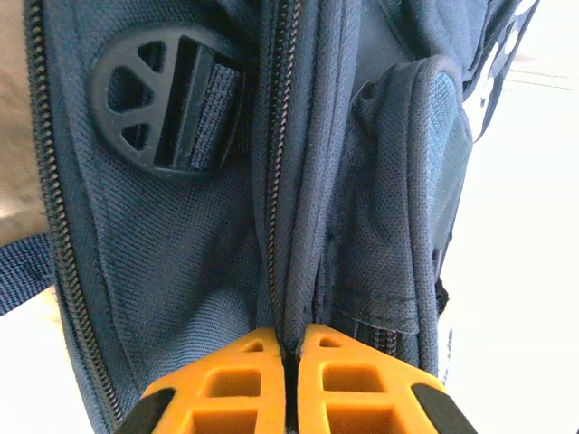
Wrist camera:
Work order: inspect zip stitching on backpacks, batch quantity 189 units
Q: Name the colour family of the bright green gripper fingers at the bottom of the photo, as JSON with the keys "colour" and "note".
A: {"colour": "orange", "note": "The gripper fingers are orange, not green."}
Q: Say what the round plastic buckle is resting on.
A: dark blue fabric
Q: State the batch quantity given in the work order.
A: 189 units
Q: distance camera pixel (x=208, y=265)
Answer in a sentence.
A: The distance between the camera and pixel (x=208, y=265) comes out to 10.5 centimetres.
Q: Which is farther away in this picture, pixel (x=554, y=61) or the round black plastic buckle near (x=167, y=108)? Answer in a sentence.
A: Checking pixel (x=554, y=61) against the round black plastic buckle near (x=167, y=108), the farther from the camera turns out to be pixel (x=554, y=61).
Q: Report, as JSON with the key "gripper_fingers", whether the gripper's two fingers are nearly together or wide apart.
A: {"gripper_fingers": "nearly together"}
